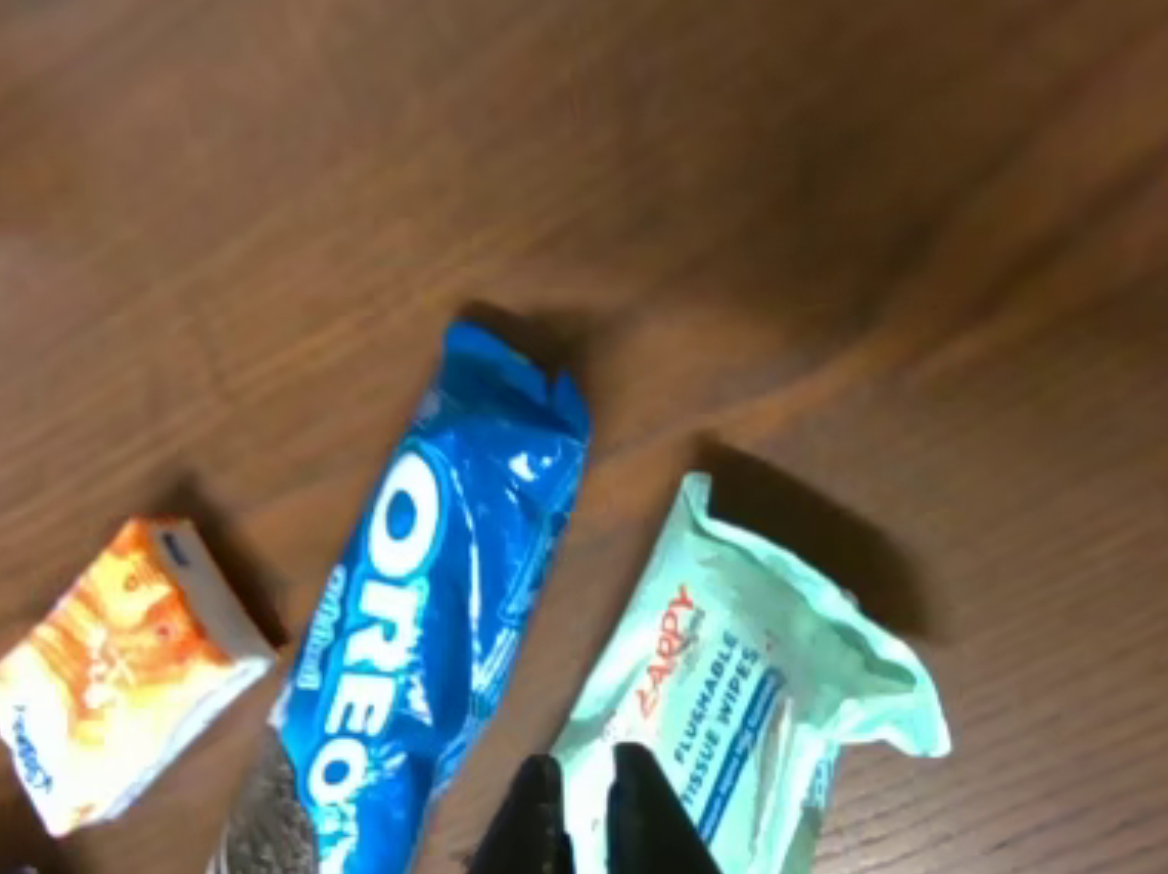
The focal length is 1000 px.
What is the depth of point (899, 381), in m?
0.234
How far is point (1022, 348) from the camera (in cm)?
22.7
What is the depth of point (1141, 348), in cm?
22.0
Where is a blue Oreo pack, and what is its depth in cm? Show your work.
Position in the image: (396, 685)
Endpoints: (302, 654), (476, 730)
Size in the image = √((476 - 302)² + (730 - 654)²) = 190 px
True size ≈ 4.7 cm
Distance from the camera = focal length × true size / size in the image = 1000 × 4.7 / 190 = 24.7 cm
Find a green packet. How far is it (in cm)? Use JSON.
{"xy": [749, 676], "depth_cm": 20.7}
